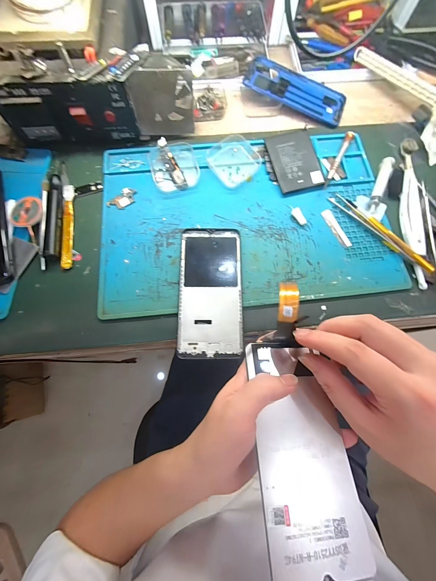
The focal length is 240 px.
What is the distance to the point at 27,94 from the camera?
0.274 metres

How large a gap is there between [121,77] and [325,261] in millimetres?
317

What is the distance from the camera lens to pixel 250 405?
0.577ft

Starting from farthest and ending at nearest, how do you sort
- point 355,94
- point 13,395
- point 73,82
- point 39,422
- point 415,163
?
point 39,422 → point 13,395 → point 355,94 → point 415,163 → point 73,82

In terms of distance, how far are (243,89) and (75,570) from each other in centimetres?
60.3

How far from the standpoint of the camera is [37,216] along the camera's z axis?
0.298 m

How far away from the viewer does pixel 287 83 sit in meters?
0.376

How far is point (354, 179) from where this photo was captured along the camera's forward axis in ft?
1.104

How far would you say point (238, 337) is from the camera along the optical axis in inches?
10.47

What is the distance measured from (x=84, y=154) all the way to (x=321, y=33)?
1.444 feet

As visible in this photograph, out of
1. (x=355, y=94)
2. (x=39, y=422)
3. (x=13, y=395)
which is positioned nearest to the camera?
(x=355, y=94)

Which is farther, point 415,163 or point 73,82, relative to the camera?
point 415,163

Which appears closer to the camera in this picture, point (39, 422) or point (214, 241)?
point (214, 241)

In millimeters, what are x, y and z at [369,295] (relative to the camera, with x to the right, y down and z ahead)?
(187, 6, 291)

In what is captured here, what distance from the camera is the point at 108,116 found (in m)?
0.302

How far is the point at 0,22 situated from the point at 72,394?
1.163 metres

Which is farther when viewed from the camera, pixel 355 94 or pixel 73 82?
pixel 355 94

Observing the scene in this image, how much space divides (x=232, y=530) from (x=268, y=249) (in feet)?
0.993

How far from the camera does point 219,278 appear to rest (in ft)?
0.936

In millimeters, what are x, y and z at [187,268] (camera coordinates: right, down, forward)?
(-37, -27, 288)

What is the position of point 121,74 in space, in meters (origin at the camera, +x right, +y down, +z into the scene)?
(-0.107, -0.240, 0.263)

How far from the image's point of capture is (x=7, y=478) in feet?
3.018

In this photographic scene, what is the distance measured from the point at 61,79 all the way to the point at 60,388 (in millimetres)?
1106
